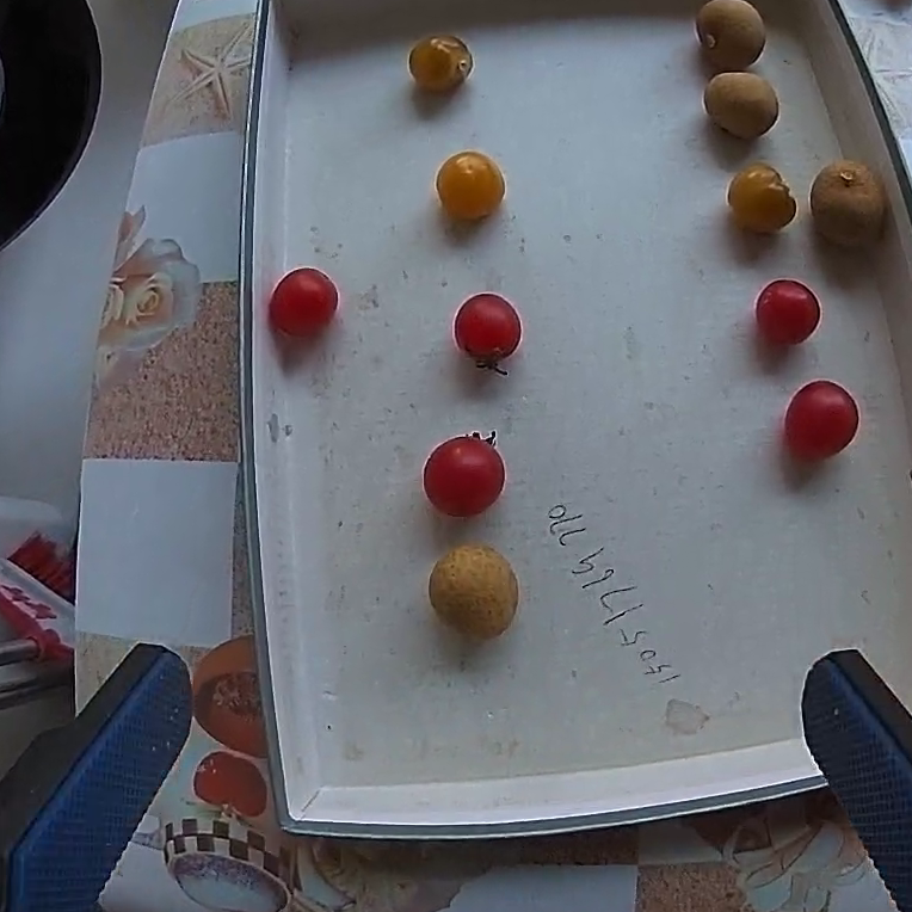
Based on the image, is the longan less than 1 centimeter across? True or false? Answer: False.
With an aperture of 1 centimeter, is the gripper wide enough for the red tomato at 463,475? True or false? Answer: False.
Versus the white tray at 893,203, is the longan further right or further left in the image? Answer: Left.
